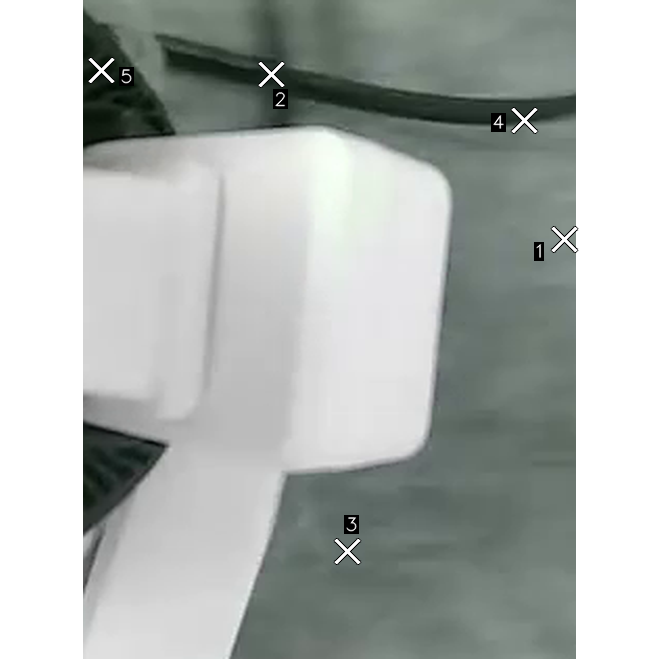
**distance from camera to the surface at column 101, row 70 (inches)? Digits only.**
4.3

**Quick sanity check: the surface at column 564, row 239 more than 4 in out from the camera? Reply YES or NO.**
YES

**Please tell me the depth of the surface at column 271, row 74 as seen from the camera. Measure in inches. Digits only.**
5.6

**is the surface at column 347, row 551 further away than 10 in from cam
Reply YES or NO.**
NO

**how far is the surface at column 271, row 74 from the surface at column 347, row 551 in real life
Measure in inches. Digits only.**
3.0

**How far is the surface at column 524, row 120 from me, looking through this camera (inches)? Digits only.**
5.9

